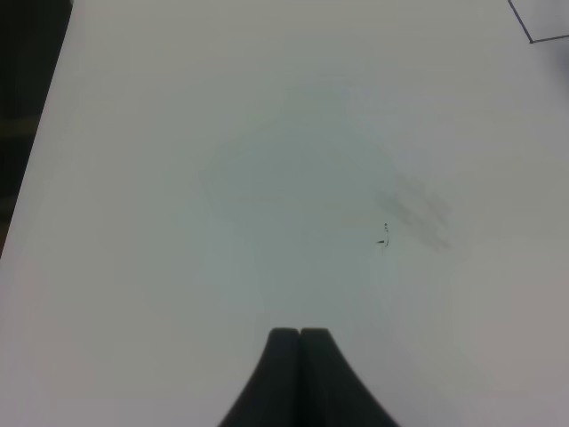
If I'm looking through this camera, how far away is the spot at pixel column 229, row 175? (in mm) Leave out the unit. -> 432
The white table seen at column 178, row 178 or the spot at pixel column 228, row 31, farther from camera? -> spot at pixel column 228, row 31
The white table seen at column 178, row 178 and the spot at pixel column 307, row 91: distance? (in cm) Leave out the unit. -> 13.7
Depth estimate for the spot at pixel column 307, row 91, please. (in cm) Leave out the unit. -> 47.5
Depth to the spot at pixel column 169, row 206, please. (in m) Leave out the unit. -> 0.420
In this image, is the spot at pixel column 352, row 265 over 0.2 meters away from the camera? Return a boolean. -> true
